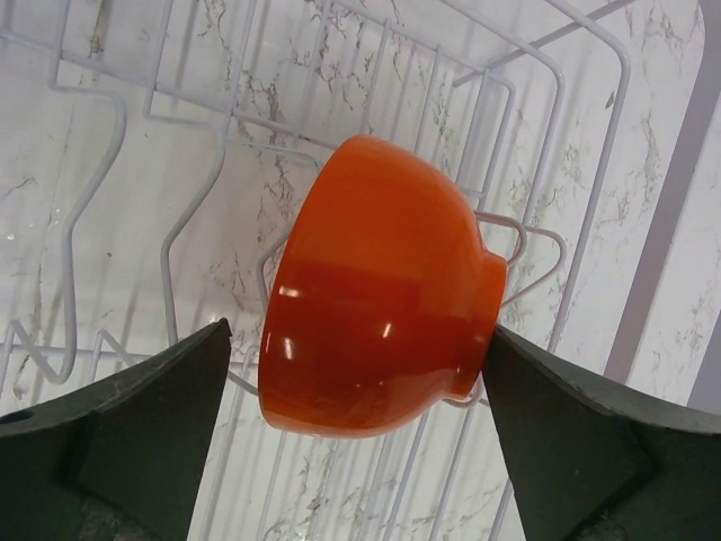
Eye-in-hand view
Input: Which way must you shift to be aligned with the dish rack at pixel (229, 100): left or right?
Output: Confirmed: left.
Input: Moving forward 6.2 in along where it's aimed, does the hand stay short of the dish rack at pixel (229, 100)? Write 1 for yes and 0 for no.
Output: 0
